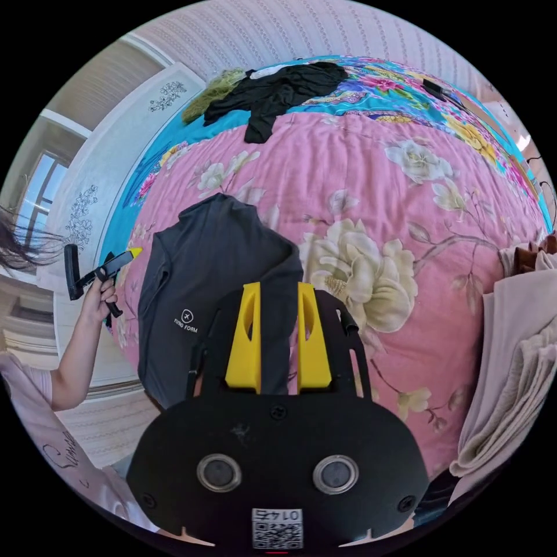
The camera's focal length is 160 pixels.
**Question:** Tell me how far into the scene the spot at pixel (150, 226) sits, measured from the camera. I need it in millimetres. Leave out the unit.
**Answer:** 390

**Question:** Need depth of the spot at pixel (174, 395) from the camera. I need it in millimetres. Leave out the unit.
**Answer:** 268

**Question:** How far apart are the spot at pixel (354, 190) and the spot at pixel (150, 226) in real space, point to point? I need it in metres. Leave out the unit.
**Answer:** 0.543

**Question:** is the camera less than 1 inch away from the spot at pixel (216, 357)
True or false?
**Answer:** False

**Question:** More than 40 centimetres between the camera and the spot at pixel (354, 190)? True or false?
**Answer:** False

